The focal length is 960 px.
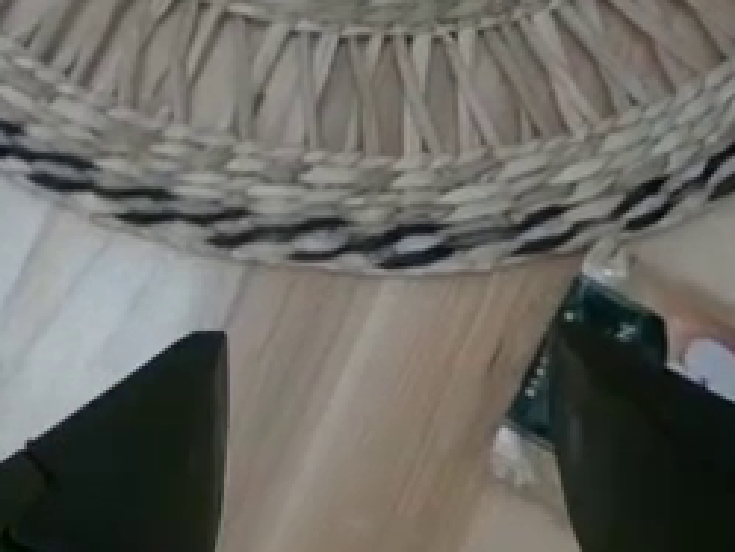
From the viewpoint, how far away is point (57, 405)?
0.240 m

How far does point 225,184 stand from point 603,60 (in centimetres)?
10.6

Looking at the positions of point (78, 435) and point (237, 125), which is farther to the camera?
point (237, 125)

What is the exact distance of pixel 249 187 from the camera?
24.6 centimetres

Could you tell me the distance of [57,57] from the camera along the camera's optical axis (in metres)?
0.250

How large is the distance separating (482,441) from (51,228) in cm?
12.3

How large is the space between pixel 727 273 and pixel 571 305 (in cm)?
4.3

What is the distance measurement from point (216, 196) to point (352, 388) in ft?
0.197

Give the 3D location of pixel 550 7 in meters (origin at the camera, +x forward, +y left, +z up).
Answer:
(0.258, -0.049, 0.073)

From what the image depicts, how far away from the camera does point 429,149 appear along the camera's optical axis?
25.0 cm

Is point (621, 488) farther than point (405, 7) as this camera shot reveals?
No

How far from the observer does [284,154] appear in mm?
247

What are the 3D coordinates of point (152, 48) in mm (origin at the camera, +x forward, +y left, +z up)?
(252, 59, 62)

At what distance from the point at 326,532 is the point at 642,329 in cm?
9.3

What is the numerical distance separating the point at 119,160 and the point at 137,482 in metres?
0.187

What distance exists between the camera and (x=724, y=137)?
0.830 ft

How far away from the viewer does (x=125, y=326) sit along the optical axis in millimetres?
243

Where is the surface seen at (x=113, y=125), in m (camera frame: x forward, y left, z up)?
(0.247, 0.067, 0.040)

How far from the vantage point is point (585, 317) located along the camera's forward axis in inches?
9.65

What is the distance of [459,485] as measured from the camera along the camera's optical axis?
0.793 ft

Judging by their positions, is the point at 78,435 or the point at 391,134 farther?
the point at 391,134
